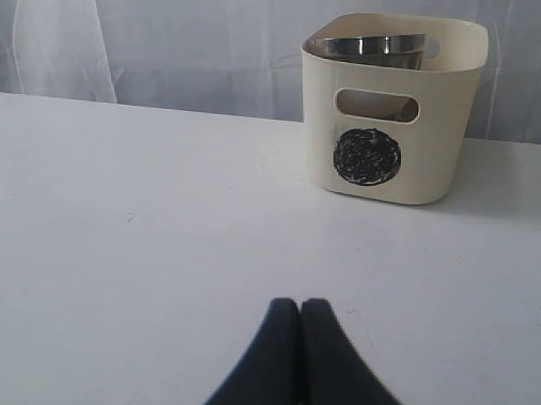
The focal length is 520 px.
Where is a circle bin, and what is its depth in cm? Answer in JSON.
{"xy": [371, 153], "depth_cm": 50.8}
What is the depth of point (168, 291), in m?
0.408
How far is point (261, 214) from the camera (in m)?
0.517
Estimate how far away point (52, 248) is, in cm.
45.5
